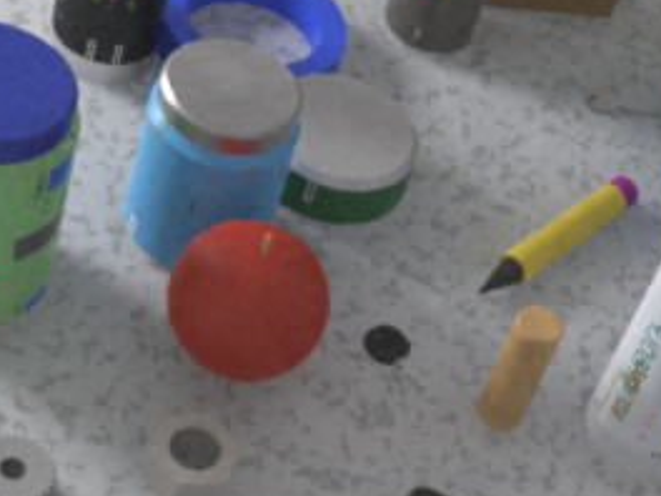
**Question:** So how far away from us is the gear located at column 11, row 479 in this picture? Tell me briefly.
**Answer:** About 36.6 inches from the camera.

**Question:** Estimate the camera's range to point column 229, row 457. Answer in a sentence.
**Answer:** It's 37.1 inches away.

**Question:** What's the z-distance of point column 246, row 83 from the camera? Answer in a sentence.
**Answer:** It's 39.1 inches away.

